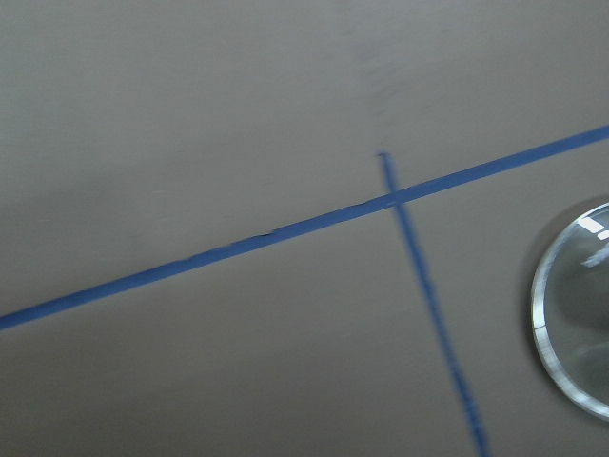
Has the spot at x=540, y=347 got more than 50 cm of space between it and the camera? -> no
